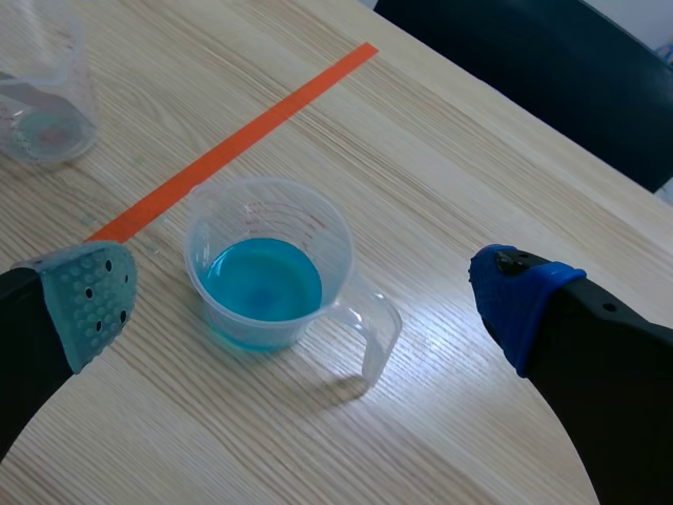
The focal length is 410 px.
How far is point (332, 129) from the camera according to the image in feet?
1.342

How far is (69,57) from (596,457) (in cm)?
32.8

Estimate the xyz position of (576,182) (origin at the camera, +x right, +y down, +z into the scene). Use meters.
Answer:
(0.269, -0.077, 0.468)

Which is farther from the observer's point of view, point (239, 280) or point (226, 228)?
point (239, 280)

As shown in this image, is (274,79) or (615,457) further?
(274,79)

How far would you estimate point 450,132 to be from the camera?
0.455 m

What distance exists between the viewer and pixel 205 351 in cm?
27.8

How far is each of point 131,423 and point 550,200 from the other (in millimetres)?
433

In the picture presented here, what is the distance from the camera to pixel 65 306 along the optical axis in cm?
8.4

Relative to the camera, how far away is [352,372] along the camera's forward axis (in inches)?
11.64

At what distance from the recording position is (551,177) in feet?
1.512

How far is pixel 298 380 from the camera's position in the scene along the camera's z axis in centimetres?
28.4

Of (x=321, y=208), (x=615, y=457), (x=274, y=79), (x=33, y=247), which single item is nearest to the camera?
(x=615, y=457)

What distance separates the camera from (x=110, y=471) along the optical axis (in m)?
0.233

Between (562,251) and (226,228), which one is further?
(562,251)

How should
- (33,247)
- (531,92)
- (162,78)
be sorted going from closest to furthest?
(33,247), (162,78), (531,92)

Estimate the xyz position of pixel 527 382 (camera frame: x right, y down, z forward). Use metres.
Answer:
(0.148, 0.106, 0.328)

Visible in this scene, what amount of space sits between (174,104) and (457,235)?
0.945 ft

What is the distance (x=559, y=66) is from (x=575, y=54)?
0.022 m

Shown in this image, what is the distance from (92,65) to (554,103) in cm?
52.7

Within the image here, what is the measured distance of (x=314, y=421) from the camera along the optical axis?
0.274 m

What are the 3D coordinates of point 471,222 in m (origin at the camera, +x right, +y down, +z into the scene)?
(0.124, -0.026, 0.397)

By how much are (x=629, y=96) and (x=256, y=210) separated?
492 mm
